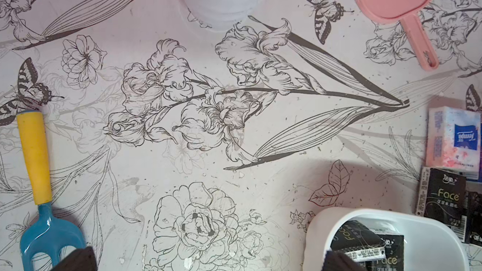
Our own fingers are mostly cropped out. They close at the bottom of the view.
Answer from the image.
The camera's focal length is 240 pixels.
I want to know the distance between the gripper fingertips and the white plant pot @ [220, 3]. It's 22.1 centimeters.
I want to know the distance between the gripper fingertips and the yellow handle @ [31, 126]. It's 28.6 centimeters.
